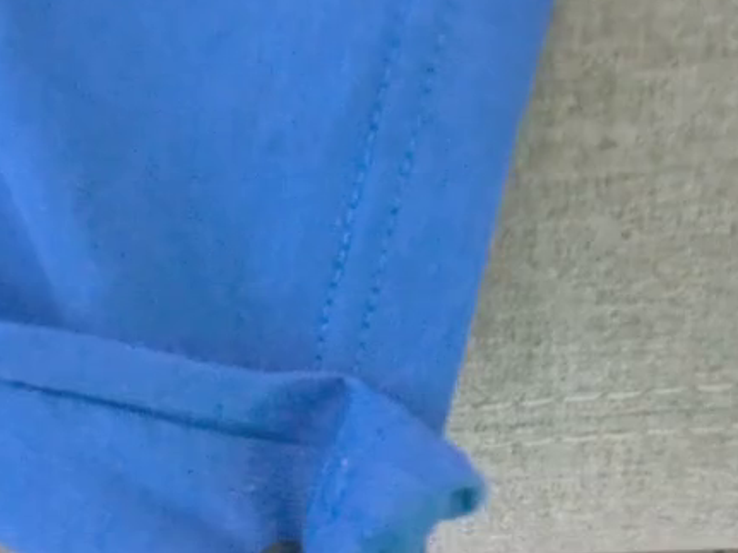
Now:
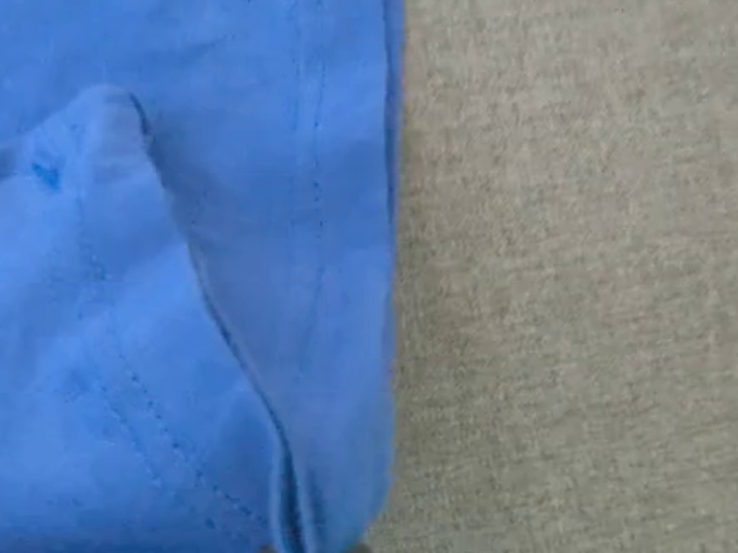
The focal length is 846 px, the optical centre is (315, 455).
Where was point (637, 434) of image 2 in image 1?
out of view
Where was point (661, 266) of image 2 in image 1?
out of view
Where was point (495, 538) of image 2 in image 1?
out of view
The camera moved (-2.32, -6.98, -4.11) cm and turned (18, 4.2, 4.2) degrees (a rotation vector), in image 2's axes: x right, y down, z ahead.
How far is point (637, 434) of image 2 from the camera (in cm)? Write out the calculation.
In image 1: out of view, so can't triangulate
Depth by eye ≈ 15.6 cm
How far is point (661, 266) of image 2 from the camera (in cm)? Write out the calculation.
In image 1: out of view, so can't triangulate
Depth by eye ≈ 15.9 cm
